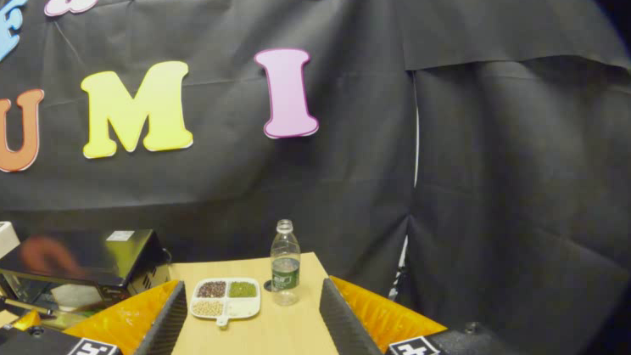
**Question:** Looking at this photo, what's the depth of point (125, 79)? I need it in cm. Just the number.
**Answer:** 58.3

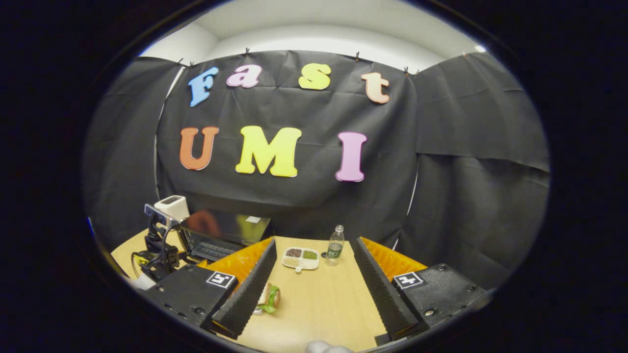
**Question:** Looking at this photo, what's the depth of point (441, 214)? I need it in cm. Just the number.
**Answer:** 57.2

